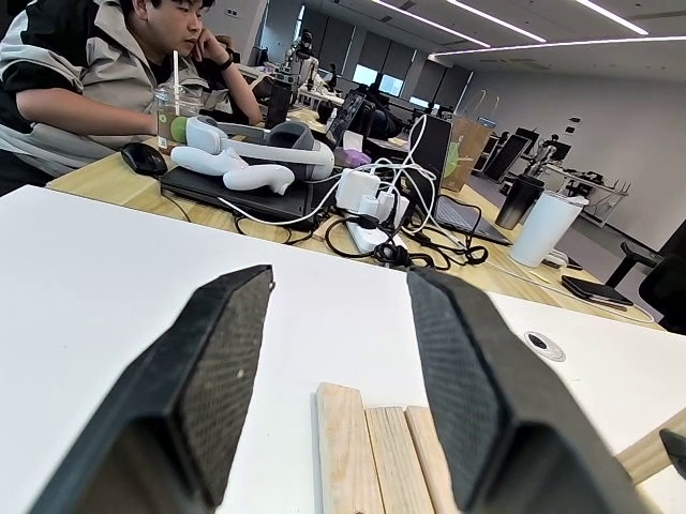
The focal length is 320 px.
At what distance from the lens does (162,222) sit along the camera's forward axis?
443mm

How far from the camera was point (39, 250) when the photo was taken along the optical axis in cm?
32.6

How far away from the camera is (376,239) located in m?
0.58

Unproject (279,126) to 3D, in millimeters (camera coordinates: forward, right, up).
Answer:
(743, -141, 317)

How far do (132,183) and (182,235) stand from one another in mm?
179

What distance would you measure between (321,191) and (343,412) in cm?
53.2

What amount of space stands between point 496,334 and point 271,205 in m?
0.54

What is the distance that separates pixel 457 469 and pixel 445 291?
0.04 meters

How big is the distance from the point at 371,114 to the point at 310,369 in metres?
1.03

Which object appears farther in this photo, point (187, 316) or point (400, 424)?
point (400, 424)

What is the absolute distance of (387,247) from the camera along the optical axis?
0.56 m

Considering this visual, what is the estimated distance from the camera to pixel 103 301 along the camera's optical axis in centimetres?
29.9

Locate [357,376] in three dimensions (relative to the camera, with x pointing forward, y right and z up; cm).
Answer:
(31.5, 1.6, -10.8)

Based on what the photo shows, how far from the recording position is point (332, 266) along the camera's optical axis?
0.48m

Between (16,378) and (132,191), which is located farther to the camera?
(132,191)

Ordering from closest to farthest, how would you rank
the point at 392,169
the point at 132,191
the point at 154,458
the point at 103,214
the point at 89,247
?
the point at 154,458 → the point at 89,247 → the point at 103,214 → the point at 132,191 → the point at 392,169

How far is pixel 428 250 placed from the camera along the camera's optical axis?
689mm

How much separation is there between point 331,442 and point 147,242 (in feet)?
1.04

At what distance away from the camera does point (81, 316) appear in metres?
0.28

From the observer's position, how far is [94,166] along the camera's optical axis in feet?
1.76

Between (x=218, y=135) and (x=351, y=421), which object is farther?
(x=218, y=135)

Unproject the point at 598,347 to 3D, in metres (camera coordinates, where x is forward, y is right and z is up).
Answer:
(0.524, 0.415, -0.132)

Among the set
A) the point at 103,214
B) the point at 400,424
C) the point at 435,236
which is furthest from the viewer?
the point at 435,236
